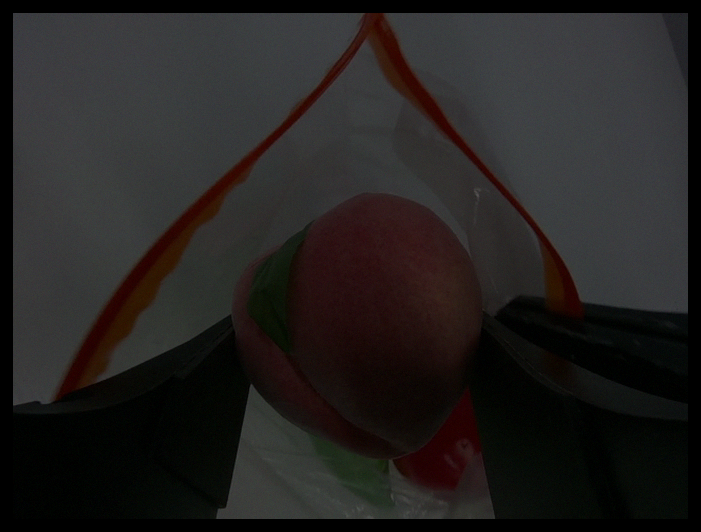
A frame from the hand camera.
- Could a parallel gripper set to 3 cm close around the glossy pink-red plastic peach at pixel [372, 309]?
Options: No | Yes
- No
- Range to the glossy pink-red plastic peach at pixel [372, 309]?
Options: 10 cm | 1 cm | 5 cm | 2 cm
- 10 cm
